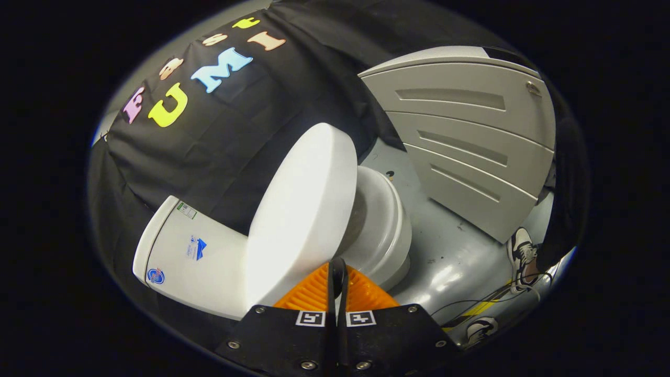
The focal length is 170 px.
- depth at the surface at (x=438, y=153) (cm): 31
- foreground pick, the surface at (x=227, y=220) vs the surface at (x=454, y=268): surface at (x=454, y=268)
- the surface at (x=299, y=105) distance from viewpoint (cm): 83
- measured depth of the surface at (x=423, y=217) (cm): 54
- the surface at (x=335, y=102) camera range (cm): 90
